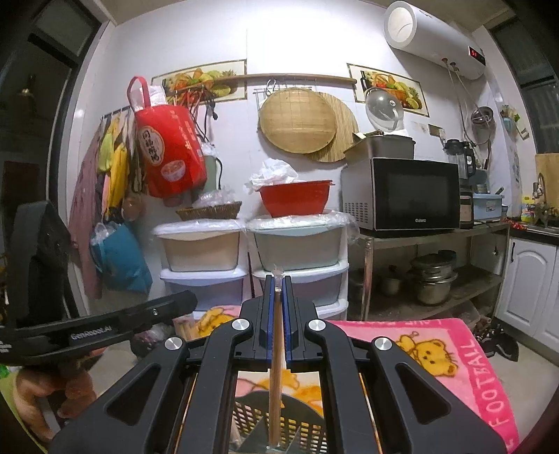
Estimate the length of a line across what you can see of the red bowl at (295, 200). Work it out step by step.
True size ≈ 24.2 cm
Opposite edges: (262, 202), (328, 196)
Size in pixels = sqrt((328 - 262)^2 + (202 - 196)^2) = 66 px
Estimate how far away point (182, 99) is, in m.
0.912
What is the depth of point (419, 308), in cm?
76.9
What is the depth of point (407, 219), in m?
0.667
